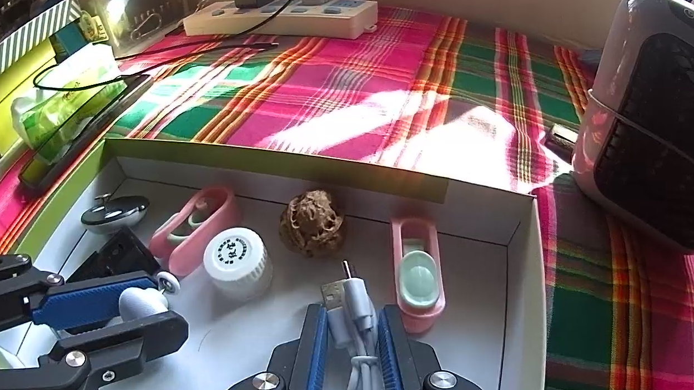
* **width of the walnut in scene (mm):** 27
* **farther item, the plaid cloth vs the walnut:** plaid cloth
